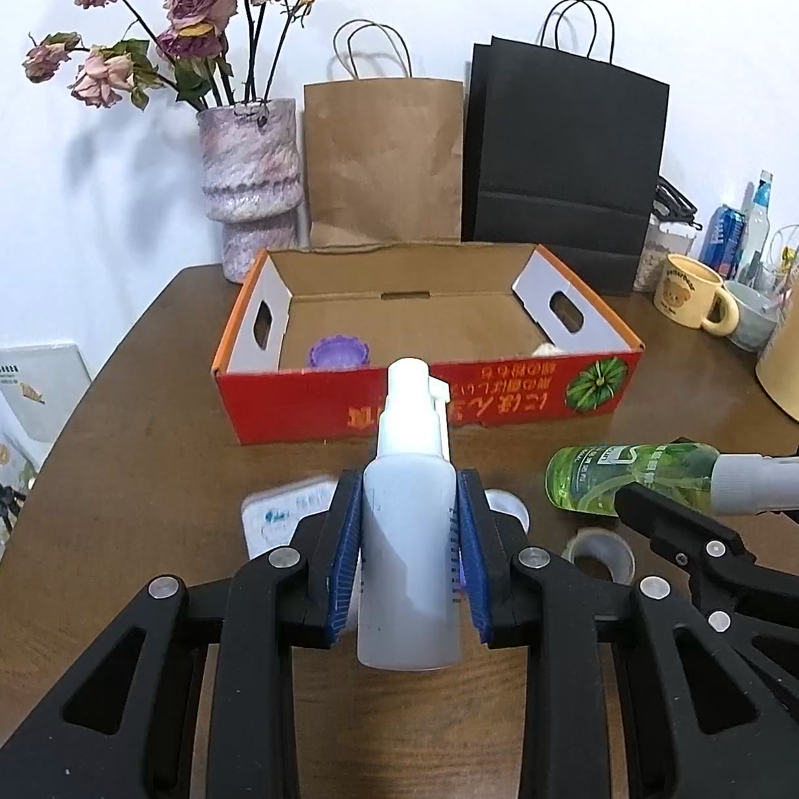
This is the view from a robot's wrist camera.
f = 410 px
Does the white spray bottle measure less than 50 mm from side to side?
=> Yes
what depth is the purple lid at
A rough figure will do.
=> 345 mm
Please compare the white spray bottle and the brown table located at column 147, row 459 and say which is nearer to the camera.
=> The white spray bottle
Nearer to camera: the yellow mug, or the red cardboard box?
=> The red cardboard box
